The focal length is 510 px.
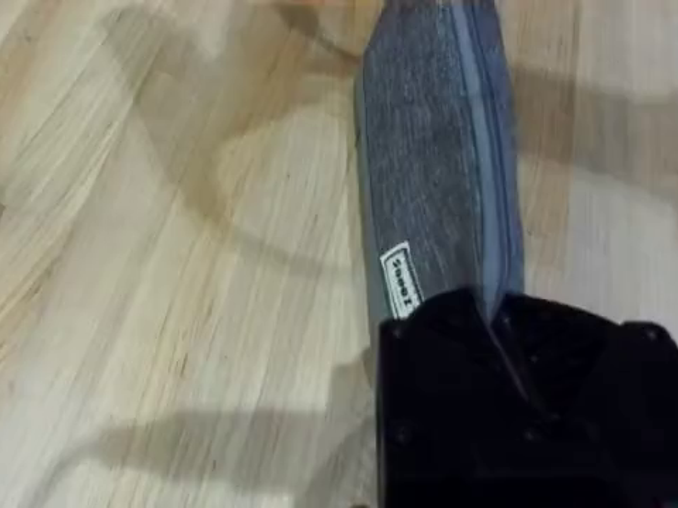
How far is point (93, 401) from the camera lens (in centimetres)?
25.3

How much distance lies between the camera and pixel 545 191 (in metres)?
0.314

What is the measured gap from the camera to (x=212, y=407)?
0.255 metres

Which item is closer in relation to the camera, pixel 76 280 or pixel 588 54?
pixel 76 280

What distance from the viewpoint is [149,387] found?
0.257 m

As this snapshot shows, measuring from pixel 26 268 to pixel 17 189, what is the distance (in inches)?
1.91

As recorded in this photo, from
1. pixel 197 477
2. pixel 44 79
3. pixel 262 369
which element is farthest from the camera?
pixel 44 79

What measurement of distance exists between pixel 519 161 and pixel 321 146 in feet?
0.411

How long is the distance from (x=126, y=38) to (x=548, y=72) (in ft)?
0.924

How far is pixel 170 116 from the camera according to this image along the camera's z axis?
1.042 feet

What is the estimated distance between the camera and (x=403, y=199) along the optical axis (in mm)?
239

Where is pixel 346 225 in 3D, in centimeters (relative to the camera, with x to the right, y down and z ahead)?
(0.5, -1.7, 29.7)

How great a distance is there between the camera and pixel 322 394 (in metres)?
0.260

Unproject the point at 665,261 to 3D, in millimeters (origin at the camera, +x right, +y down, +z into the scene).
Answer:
(197, 5, 300)

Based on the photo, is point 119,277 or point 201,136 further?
point 201,136

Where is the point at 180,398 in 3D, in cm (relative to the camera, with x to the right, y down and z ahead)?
(-7.7, 7.1, 25.6)

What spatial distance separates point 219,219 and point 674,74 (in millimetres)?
333

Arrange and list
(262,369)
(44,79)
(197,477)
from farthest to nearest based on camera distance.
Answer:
(44,79)
(262,369)
(197,477)

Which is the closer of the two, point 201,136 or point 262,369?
point 262,369

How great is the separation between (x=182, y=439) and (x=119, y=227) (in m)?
0.119

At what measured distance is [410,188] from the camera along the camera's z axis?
0.770 feet

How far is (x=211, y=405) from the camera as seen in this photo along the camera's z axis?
0.837ft

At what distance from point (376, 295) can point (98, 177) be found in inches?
6.76
